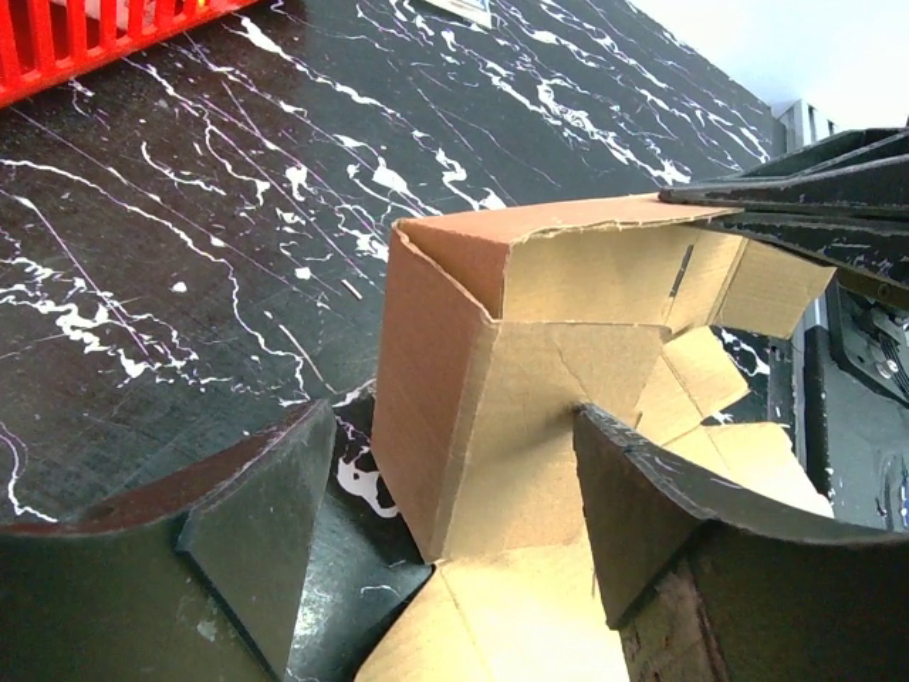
Input: Is the red basket near 51,41's pixel x-coordinate greater than half the image width?
a: yes b: no
Output: b
Input: With columns numbered from the left edge, is the column shift that would bring the red basket near 51,41 to the centre positive or negative?
a: positive b: negative
Output: a
